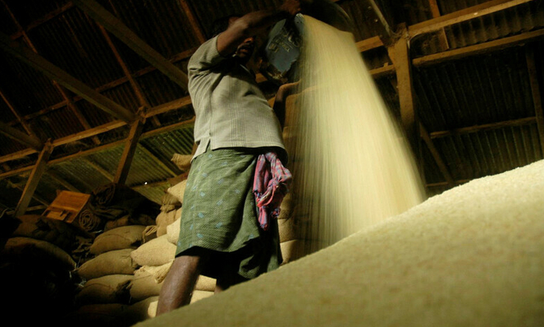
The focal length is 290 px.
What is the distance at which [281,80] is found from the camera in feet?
6.92

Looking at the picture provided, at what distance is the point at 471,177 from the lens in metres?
5.11

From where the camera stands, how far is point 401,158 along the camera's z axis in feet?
7.61

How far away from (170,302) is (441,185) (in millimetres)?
5766

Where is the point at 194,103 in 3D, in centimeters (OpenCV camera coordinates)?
(-49, -38, 181)

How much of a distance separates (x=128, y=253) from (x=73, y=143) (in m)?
4.12

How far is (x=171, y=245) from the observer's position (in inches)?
99.5

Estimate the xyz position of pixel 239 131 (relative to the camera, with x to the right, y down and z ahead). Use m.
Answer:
(-0.17, -0.17, 1.51)

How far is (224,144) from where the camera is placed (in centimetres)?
147

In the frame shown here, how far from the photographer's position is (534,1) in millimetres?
2749

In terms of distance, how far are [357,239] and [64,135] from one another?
699 cm

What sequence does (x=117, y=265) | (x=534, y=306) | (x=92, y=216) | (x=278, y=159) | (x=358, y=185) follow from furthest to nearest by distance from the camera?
(x=92, y=216)
(x=117, y=265)
(x=358, y=185)
(x=278, y=159)
(x=534, y=306)

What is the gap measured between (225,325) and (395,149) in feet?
7.48

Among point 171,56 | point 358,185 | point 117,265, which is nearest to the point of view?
point 358,185

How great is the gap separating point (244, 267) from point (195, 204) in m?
0.37

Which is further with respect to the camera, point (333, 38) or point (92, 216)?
point (92, 216)

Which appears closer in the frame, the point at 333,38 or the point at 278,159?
the point at 278,159

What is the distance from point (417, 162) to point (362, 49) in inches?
68.6

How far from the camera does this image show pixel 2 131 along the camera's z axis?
5.04m

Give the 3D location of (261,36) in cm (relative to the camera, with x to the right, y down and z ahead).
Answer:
(-14, -165, 372)

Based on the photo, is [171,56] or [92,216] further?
[171,56]

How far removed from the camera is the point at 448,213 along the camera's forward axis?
0.72 metres

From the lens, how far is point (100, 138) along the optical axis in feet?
19.0
